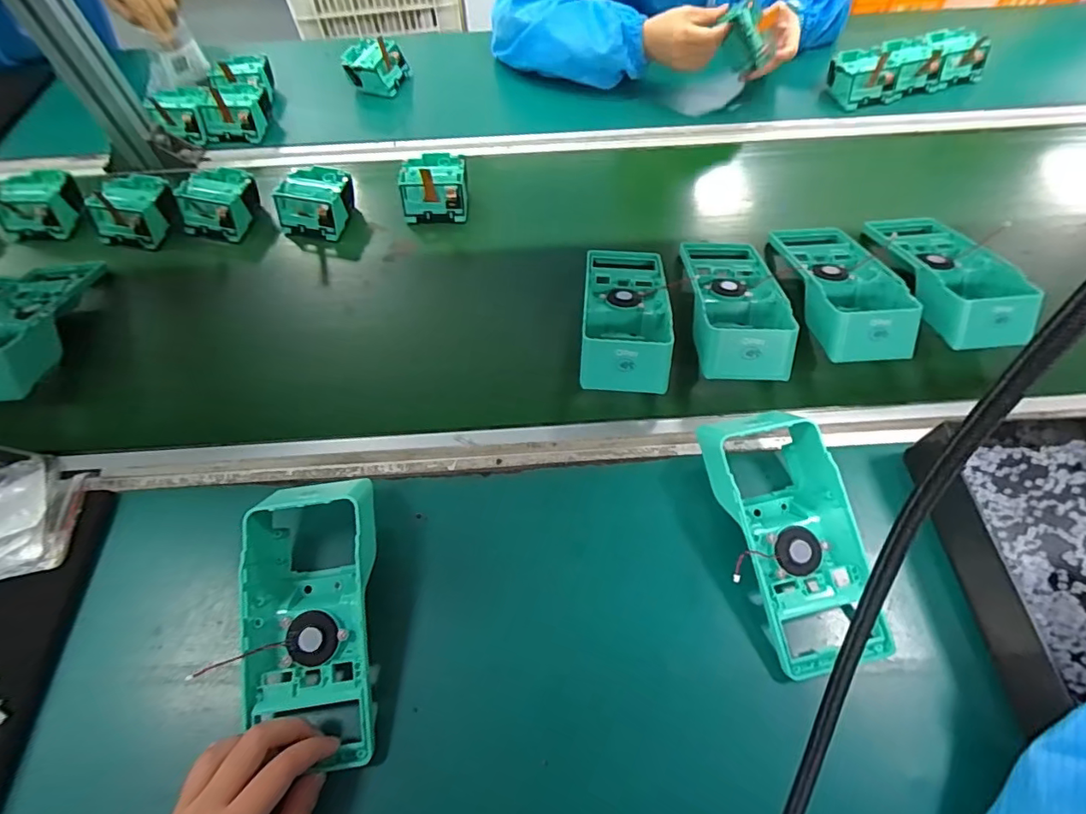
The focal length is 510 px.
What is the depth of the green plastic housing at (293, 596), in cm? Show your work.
Edge pixels: (322, 483), (322, 770)
Physical size ≈ 19.8 cm
Apparent size = 770 - 483 = 287 px
Depth = focal length * physical size / apparent size = 510 * 19.8 / 287 = 35.2 cm
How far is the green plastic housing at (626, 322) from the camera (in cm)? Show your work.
Edge pixels: (632, 251), (624, 392)
Physical size ≈ 13.8 cm
Apparent size = sqrt((632 - 624)^2 + (392 - 251)^2) = 141 px
Depth = focal length * physical size / apparent size = 510 * 13.8 / 141 = 49.9 cm
